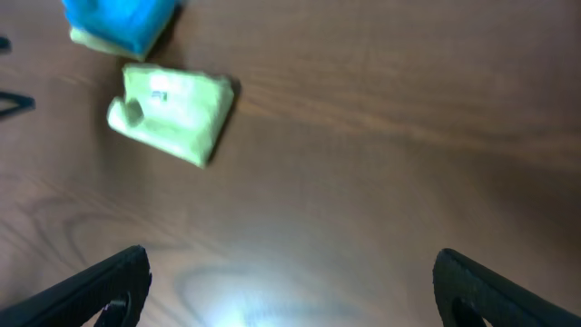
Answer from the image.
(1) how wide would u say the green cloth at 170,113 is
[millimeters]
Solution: Maybe 104 millimeters.
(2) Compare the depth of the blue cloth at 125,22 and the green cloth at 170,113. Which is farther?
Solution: The blue cloth is the farther one.
